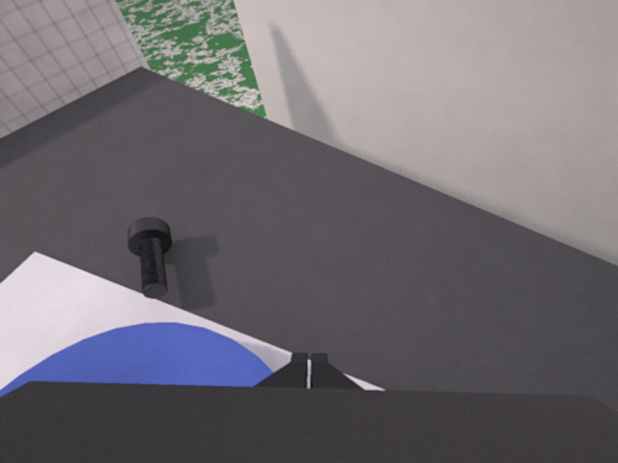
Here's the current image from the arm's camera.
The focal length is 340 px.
Distance of the bolt @ [151, 251] from the lens?
[1] 15.9 cm
[2] 24.1 cm
=> 2
Distance of the spot at [0, 367] from the lens?
[1] 38.8 cm
[2] 22.6 cm
=> 2
Distance of the spot at [71, 172] from the lens?
[1] 22.5 cm
[2] 37.0 cm
=> 2
Distance of the spot at [379, 318] from the lens?
[1] 36.9 cm
[2] 65.6 cm
[3] 20.7 cm
=> 3
Distance of the spot at [305, 84] from the lens?
[1] 115.4 cm
[2] 34.1 cm
[3] 62.7 cm
[4] 18.5 cm
=> 3
Distance of the spot at [89, 90] from the lens?
[1] 95.0 cm
[2] 180.6 cm
[3] 50.0 cm
[4] 343.4 cm
=> 3
